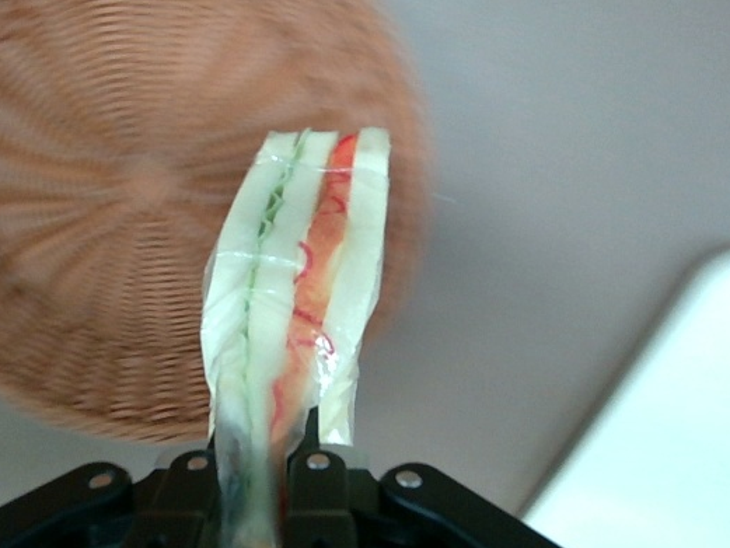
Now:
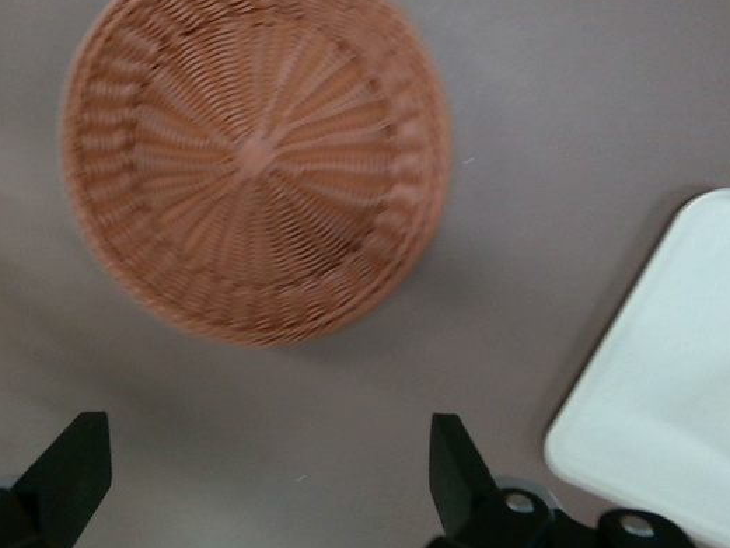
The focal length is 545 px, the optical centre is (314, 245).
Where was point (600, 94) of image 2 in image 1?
[617, 120]
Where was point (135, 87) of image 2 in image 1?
out of view
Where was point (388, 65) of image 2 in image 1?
[344, 63]
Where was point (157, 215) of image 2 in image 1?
[9, 254]
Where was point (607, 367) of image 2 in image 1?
[594, 454]
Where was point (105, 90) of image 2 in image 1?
out of view
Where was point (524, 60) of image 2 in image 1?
[524, 68]
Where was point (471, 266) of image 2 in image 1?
[438, 331]
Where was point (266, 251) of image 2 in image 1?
[167, 307]
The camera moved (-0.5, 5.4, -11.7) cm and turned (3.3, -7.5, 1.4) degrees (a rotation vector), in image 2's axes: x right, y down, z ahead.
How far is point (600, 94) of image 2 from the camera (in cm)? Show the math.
Same point in image 1: (617, 120)
Lens distortion: small
Without the rotation = (617, 120) rotated by (-3.3, 7.5, -1.4) degrees = (711, 135)
Shift in x = 711 − 600 = 111 px
Pixels from centre = 711 − 314 = 397 px
Depth = (focal length × move right − pixels from centre × move ahead) ÷ shift = (545 × (-0.5) − 397 × (-11.7)) ÷ 111 = (-272.5 − (-4644.9)) ÷ 111 = 4372.4 ÷ 111 = 39.4 cm
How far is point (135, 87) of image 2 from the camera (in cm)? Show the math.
Same point in image 1: out of view, so can't triangulate
Depth ≈ 43.6 cm
